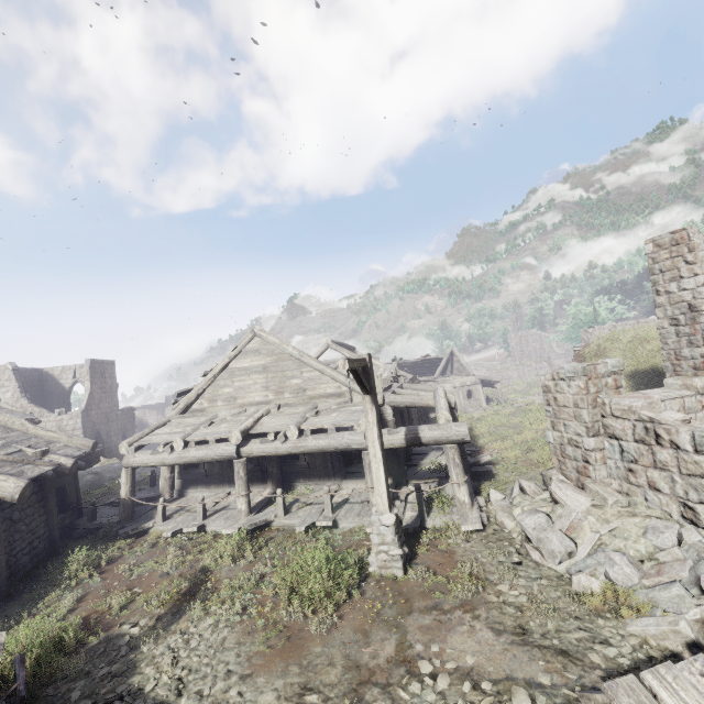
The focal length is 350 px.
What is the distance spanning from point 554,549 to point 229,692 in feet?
20.6

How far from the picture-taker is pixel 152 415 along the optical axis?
54.0 metres

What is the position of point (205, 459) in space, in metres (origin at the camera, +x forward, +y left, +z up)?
(11.41, 4.76, -3.48)

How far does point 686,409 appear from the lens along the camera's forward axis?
9.49 m

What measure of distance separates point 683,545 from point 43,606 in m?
13.5

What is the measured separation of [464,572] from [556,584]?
65.8 inches

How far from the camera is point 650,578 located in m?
6.09

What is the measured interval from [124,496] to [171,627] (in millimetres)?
6748

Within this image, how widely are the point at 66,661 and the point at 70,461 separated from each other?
23.0 feet

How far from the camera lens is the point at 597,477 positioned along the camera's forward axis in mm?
8211

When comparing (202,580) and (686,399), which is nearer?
(202,580)

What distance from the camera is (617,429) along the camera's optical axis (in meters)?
7.98

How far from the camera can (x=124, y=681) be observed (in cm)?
569

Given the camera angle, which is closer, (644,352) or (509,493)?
(509,493)

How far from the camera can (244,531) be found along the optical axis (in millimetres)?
9625

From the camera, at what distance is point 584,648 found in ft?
17.0

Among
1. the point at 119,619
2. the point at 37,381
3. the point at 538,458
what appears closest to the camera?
the point at 119,619

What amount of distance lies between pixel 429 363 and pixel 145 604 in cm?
3568

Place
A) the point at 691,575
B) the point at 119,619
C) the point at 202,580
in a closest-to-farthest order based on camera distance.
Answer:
the point at 691,575 → the point at 119,619 → the point at 202,580

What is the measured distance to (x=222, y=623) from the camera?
6.75m

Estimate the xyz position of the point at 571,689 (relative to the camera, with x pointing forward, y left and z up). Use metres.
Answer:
(4.61, -2.87, -4.41)

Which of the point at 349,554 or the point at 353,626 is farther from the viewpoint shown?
the point at 349,554

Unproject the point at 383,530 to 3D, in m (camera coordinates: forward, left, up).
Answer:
(7.72, -0.69, -3.92)
